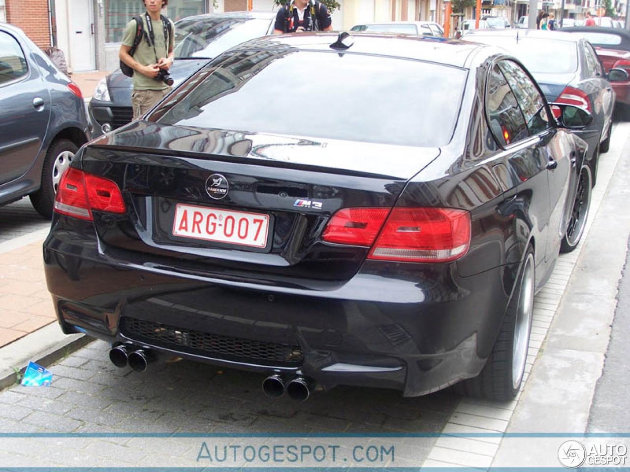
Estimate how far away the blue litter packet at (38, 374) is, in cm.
415.6
